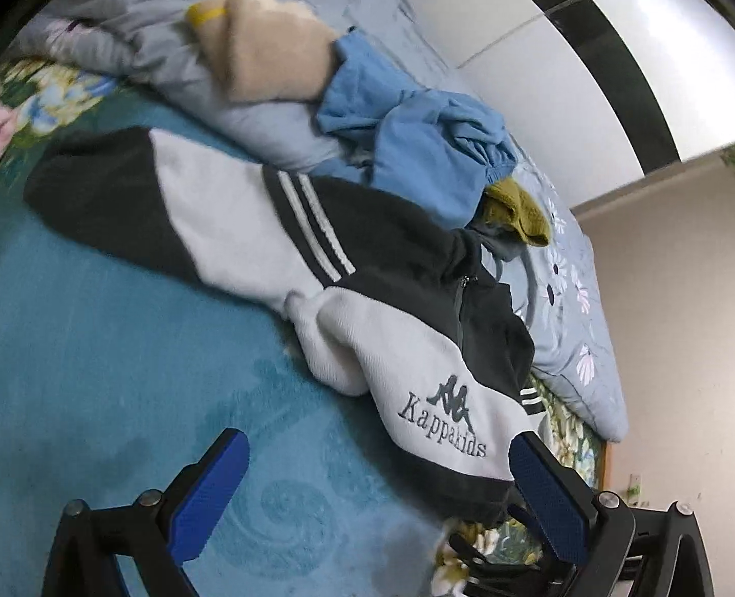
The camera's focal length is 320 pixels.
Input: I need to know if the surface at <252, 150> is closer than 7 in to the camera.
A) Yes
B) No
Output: B
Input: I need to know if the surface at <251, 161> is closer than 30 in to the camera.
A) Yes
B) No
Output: A
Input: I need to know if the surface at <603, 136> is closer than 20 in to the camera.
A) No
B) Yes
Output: A
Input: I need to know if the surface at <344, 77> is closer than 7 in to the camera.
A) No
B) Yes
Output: A
